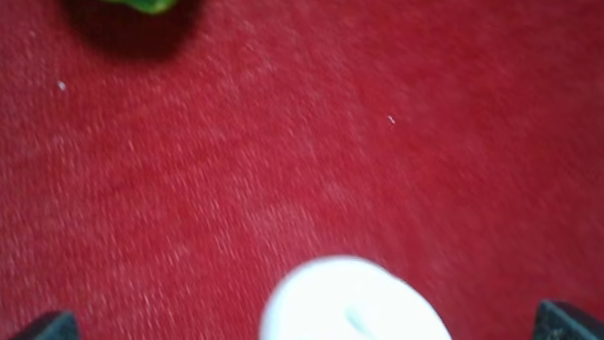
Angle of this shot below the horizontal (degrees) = 76°
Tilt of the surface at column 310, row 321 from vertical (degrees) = 67°
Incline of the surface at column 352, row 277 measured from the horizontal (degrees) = 43°
